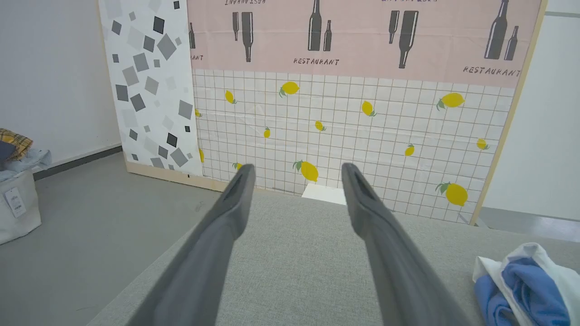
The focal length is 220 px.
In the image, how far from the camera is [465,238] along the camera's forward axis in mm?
379

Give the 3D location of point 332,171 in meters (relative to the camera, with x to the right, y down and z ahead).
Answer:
(0.199, 0.075, 0.998)

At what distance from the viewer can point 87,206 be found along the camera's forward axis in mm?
1109

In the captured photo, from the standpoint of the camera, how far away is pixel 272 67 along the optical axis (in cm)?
92.3

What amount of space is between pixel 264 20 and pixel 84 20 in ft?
4.289

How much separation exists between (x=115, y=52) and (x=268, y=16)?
84.5cm

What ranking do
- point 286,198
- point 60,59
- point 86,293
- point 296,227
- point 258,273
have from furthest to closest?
1. point 60,59
2. point 86,293
3. point 286,198
4. point 296,227
5. point 258,273

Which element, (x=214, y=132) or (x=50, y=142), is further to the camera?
(x=50, y=142)

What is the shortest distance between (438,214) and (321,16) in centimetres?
90.9

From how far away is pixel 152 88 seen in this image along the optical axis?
1129 millimetres

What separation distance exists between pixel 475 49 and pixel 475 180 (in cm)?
47.5

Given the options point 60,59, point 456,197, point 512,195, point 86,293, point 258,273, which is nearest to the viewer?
point 258,273

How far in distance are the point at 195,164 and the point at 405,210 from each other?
3.473 ft

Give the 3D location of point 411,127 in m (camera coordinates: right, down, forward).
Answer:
(0.470, -0.105, 0.846)

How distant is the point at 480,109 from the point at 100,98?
2.143 meters

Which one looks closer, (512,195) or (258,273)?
(258,273)

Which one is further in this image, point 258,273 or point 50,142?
point 50,142

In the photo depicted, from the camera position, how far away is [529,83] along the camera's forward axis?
824 millimetres

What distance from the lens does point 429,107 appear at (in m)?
0.807

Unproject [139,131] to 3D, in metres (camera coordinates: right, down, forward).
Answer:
(-0.846, -0.131, 1.263)

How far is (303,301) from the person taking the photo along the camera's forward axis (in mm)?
266

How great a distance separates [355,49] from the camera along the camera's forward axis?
81.8cm

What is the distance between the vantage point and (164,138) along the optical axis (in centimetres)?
122.4
